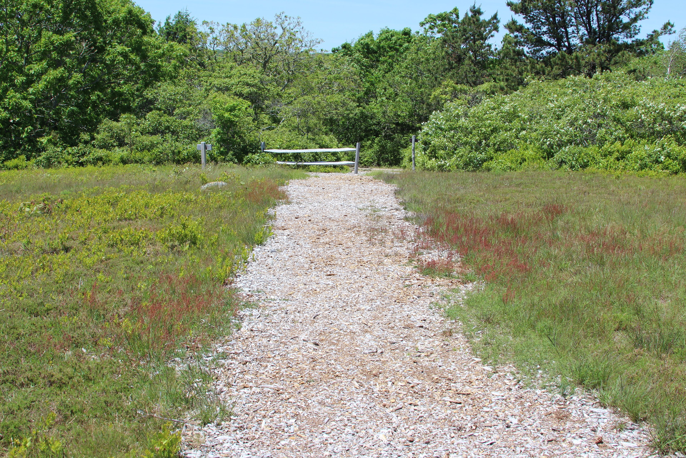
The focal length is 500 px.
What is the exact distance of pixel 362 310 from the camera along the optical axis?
21.3 ft

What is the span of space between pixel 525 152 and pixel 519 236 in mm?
11587

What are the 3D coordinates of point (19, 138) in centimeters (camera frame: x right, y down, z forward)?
(-1591, -447, 2439)

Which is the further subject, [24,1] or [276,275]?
[24,1]

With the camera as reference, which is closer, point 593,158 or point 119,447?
point 119,447

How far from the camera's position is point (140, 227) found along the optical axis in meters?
9.52

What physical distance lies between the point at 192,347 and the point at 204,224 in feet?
16.1

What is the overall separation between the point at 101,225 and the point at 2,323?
4232 mm

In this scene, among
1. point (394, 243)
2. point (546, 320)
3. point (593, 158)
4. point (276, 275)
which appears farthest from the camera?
point (593, 158)

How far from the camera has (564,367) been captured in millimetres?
4910

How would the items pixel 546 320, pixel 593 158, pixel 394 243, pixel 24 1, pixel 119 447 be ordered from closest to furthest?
pixel 119 447, pixel 546 320, pixel 394 243, pixel 593 158, pixel 24 1

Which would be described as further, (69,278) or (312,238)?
(312,238)

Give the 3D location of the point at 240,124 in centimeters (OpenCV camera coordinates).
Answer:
(-463, -472, 2242)

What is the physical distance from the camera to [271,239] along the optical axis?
9789 millimetres

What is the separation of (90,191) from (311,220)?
19.2ft

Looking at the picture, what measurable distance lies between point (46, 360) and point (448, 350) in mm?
4121

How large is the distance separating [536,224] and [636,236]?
70.0 inches

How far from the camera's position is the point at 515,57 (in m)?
34.6

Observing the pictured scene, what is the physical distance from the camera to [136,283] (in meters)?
6.88

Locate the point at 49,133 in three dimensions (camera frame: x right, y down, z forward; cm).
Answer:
(-1473, -481, 2484)

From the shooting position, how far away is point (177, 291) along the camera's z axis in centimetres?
662

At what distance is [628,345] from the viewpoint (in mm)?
5336

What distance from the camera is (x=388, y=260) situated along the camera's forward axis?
8.54 meters
